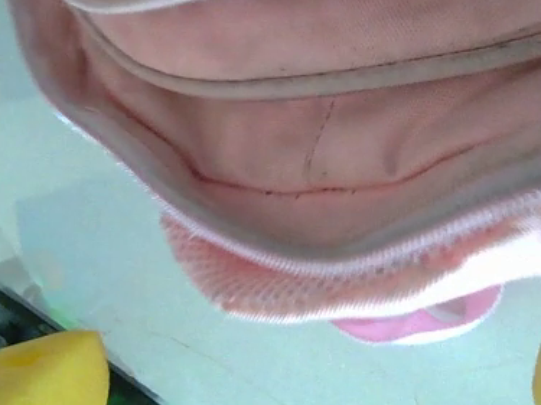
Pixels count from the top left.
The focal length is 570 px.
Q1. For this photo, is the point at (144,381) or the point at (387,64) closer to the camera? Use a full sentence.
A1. In the depth comparison of the point at (144,381) and the point at (387,64), the closer one is the point at (387,64).

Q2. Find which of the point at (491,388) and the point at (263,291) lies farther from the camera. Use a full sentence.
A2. From the camera's viewpoint, the farther of the point at (491,388) and the point at (263,291) is the point at (491,388).

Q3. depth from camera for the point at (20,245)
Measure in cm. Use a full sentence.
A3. The camera sees the point at (20,245) at a depth of 43.8 cm.

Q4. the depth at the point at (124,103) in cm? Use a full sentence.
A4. From the viewpoint of this photo, the point at (124,103) is 20.9 cm away.

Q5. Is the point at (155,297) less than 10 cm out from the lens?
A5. Nope

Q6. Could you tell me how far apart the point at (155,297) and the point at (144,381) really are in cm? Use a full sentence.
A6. The actual distance between the point at (155,297) and the point at (144,381) is close to 7.4 cm.

